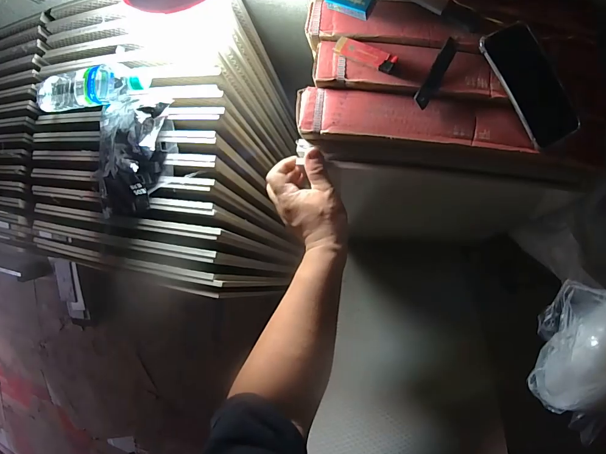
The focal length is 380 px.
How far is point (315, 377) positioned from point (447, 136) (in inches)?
12.35

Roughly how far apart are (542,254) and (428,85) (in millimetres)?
483

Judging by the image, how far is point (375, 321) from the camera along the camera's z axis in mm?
922

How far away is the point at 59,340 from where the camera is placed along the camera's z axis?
155.4cm

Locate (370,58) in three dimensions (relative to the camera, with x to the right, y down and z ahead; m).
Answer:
(0.078, -0.202, 0.414)

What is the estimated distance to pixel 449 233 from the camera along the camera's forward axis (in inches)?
36.01

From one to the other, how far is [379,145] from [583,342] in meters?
0.312

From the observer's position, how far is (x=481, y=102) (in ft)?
1.319

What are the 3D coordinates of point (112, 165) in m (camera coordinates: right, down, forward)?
(-0.268, -0.082, 0.473)

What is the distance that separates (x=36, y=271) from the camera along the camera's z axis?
1.512m

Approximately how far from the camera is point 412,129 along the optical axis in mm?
420

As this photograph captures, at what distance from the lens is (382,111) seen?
0.426 metres

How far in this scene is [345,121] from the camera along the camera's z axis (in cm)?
43.3

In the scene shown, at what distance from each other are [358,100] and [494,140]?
0.172 meters

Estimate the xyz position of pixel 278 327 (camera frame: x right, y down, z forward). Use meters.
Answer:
(-0.028, 0.110, 0.400)

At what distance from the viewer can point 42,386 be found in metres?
1.567

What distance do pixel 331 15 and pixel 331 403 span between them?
678 mm
